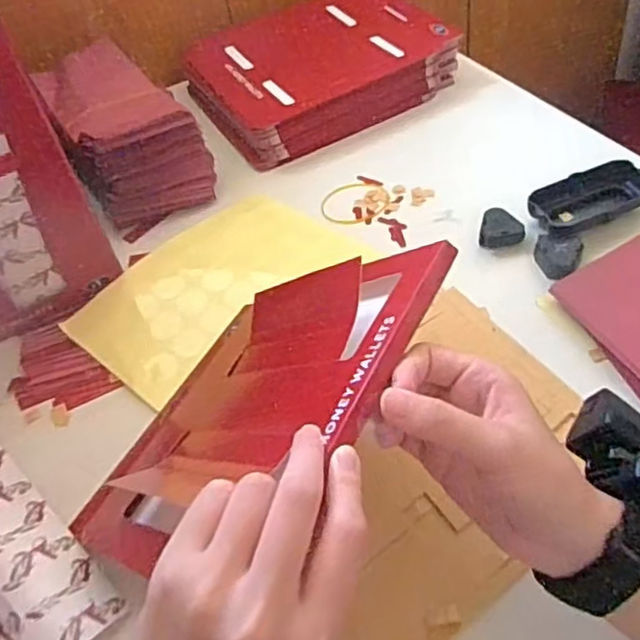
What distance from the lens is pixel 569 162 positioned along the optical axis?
0.569m

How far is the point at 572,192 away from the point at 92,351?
0.417 meters

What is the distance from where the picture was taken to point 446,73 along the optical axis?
69.4cm

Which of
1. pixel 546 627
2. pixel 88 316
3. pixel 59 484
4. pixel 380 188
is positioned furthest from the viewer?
pixel 380 188

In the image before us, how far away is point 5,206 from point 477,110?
0.465 m

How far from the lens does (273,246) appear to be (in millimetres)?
561

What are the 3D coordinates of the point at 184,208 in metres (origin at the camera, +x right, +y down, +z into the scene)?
(-0.124, -0.108, 0.612)

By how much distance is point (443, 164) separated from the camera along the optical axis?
0.623 m

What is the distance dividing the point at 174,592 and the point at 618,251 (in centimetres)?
41.0

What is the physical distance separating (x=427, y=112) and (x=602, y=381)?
1.220ft

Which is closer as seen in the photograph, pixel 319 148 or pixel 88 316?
pixel 88 316

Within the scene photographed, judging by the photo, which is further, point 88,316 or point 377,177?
point 377,177

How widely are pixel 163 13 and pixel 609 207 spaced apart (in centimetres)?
54.2

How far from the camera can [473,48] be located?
103.4 cm

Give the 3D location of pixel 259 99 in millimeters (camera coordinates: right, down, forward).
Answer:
(-59, -227, 647)

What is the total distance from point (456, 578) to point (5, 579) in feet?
0.850

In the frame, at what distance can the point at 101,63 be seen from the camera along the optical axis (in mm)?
659

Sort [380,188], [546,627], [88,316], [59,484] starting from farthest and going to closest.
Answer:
1. [380,188]
2. [88,316]
3. [59,484]
4. [546,627]

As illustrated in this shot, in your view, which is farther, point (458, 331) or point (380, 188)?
point (380, 188)

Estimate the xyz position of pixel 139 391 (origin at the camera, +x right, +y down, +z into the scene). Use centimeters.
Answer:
(-12.9, 4.9, 49.8)

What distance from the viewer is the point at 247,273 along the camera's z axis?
1.781 feet

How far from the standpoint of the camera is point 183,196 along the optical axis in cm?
60.7

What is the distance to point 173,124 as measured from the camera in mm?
579
